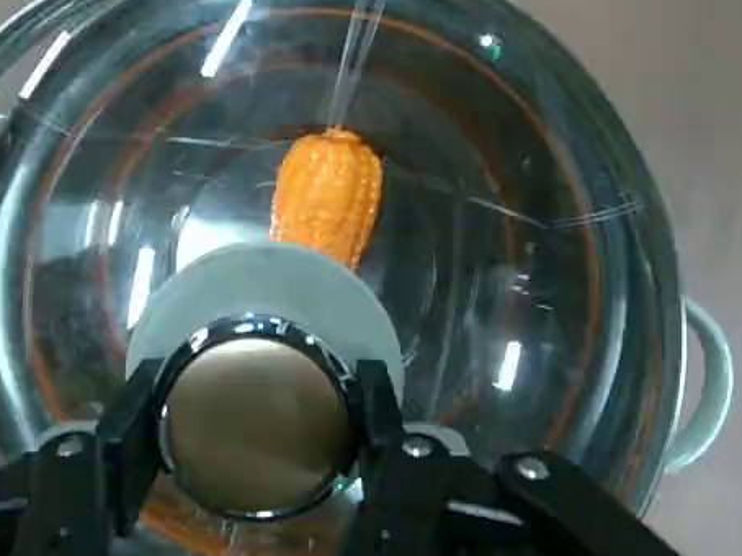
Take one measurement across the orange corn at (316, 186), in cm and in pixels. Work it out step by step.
True size: about 4.5 cm
Opposite edges: (278, 172), (376, 209)
Apparent size = sqrt((376 - 278)^2 + (209 - 172)^2) = 105 px
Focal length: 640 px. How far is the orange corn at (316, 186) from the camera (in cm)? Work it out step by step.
Distance = focal length * true size / apparent size = 640 * 4.5 / 105 = 27.4 cm
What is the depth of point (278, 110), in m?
0.277
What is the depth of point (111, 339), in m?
0.261
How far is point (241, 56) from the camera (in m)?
0.247
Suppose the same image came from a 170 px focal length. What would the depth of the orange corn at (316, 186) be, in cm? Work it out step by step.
Distance = focal length * true size / apparent size = 170 * 4.5 / 105 = 7.3 cm
